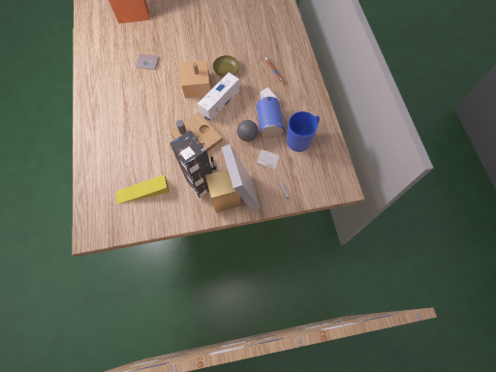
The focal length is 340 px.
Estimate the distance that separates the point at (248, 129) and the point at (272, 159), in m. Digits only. 0.12
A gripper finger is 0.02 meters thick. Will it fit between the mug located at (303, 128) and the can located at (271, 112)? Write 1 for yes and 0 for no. 0
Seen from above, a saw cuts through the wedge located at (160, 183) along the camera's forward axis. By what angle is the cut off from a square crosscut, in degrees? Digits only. 14
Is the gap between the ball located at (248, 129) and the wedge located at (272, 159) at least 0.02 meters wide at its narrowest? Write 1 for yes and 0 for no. 1
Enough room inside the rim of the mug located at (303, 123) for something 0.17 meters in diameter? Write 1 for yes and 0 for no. 0
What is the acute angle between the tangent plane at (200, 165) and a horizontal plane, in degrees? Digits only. 90
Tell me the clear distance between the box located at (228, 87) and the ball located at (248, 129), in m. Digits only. 0.10
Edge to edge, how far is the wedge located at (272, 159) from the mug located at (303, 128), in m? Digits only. 0.04
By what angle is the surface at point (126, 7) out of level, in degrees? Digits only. 90
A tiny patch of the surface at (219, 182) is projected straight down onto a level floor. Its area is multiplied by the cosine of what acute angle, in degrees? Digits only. 0
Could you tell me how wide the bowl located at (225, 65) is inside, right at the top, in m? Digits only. 0.09
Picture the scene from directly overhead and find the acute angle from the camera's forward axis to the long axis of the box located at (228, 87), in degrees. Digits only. 39
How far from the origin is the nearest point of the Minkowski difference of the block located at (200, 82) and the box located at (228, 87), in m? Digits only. 0.02
